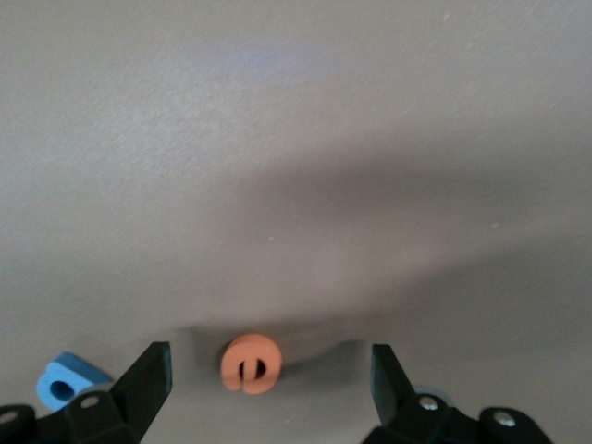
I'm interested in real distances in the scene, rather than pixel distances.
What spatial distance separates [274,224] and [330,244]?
25 millimetres

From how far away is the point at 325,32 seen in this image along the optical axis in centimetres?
13.6

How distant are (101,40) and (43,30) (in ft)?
0.078

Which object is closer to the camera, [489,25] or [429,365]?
[489,25]

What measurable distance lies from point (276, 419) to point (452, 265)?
0.108 meters

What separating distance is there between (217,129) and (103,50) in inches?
2.17

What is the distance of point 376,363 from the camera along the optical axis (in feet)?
0.452

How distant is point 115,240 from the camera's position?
156 millimetres

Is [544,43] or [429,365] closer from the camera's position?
[544,43]

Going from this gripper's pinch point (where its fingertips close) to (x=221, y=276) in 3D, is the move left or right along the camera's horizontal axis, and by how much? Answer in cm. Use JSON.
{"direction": "left", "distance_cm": 2.3}

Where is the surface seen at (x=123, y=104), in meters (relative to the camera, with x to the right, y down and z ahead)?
(-0.071, -0.048, 0.145)

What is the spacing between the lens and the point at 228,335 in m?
0.161

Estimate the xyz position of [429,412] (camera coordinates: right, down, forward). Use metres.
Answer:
(0.037, 0.054, 0.101)

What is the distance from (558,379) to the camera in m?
0.157

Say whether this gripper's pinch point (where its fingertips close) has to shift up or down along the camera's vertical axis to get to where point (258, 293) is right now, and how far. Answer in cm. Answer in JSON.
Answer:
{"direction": "up", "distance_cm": 2.9}

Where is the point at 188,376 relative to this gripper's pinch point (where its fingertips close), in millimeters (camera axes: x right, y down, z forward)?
(-41, 12, 2)

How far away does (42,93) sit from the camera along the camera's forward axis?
14.6 cm

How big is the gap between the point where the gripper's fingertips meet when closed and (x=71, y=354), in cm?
9.5

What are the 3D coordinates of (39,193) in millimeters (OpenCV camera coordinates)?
(-112, -13, 154)

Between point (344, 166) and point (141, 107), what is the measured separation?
0.282 feet

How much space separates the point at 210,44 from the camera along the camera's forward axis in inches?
5.47

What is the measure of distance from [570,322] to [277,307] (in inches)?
4.94

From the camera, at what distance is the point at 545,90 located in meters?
0.135

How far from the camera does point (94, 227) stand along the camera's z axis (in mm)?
155
